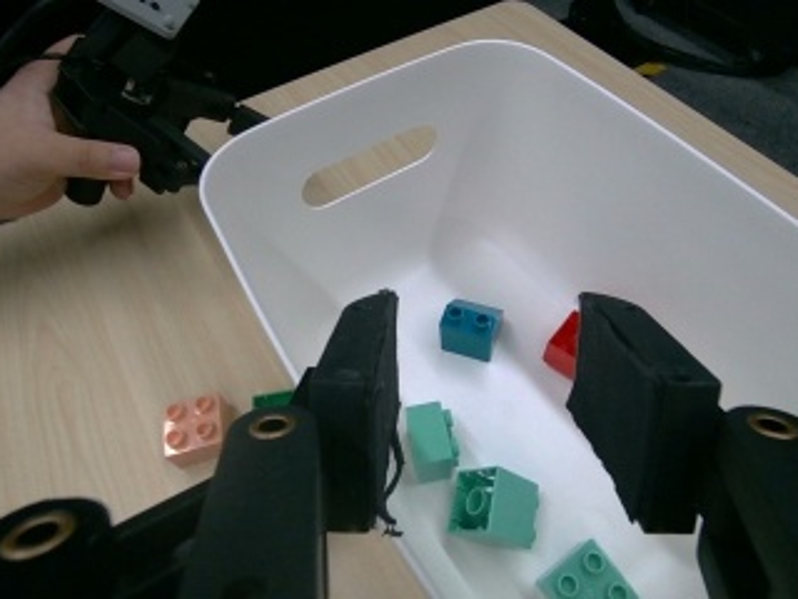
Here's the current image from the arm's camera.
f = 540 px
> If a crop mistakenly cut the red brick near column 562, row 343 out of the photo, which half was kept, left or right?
left
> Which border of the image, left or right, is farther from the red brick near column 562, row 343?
left
